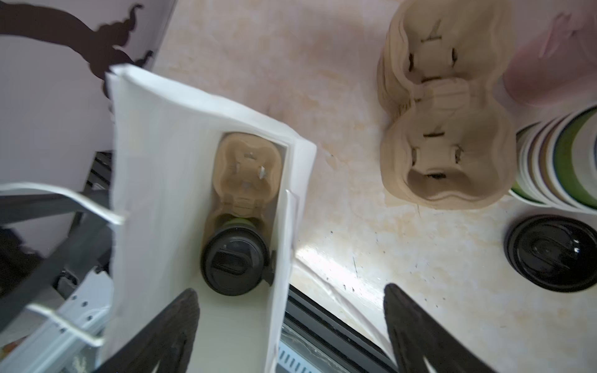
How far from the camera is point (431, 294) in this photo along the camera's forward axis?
0.331 meters

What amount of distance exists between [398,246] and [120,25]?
0.672 m

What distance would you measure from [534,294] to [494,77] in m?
0.304

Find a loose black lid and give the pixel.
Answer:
[552,252]

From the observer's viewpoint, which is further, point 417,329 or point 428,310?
point 428,310

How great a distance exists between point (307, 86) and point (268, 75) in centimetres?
7.9

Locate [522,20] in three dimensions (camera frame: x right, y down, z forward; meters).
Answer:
(0.332, -0.212, 0.299)

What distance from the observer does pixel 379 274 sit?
349 millimetres

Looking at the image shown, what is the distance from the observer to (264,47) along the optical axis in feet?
1.290

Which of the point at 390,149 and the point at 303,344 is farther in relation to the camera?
the point at 303,344

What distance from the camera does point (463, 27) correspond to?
230mm

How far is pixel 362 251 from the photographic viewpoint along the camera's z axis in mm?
355

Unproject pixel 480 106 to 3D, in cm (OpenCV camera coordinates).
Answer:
(18.7, -6.7, 20.6)

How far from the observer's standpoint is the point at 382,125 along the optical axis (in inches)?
13.56

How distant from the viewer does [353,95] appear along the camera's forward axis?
35.5 centimetres

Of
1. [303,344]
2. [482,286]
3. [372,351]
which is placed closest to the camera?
[482,286]

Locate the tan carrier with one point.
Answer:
(247,174)

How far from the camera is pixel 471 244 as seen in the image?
12.48 inches

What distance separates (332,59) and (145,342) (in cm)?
40.2
